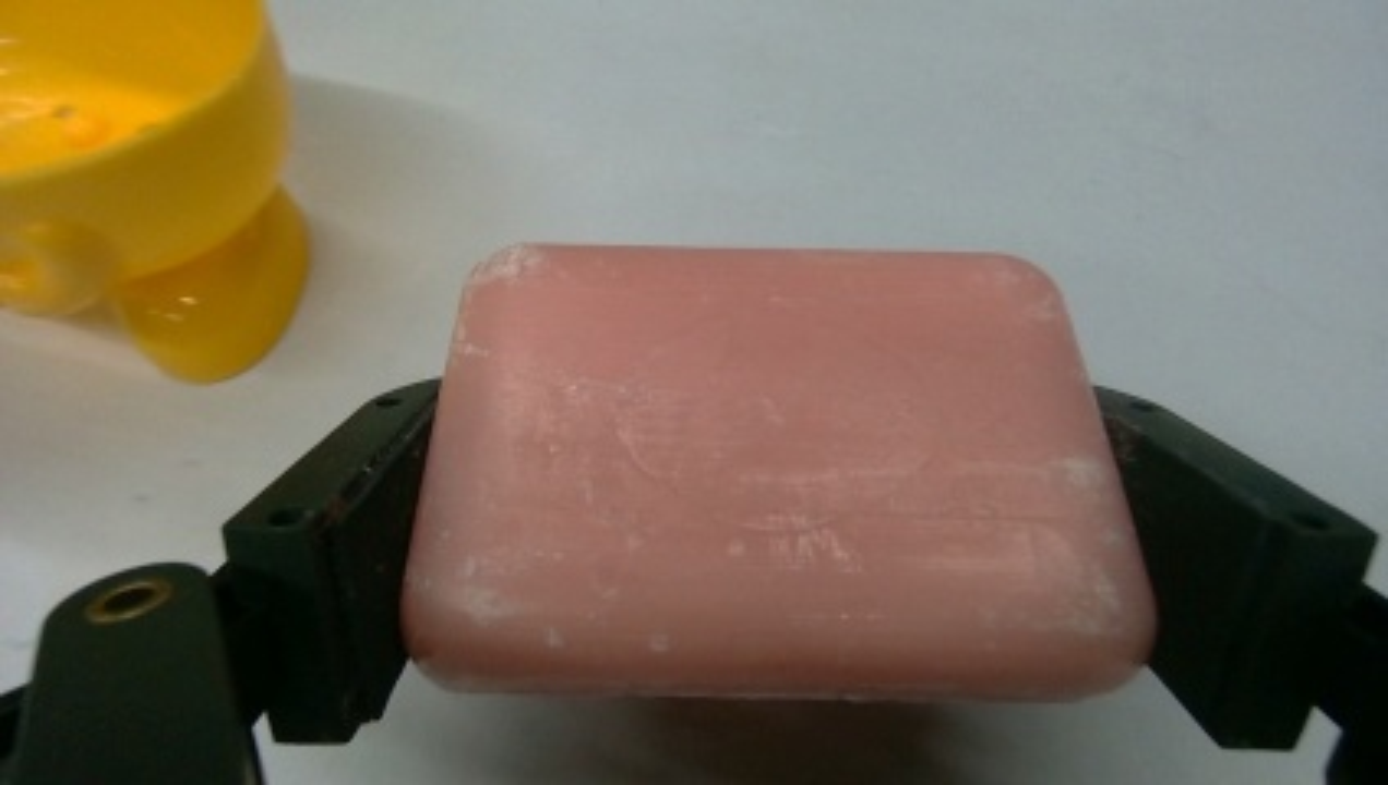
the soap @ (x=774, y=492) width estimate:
1.9 inches
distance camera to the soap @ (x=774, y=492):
2.8 inches
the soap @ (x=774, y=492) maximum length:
2.8 inches
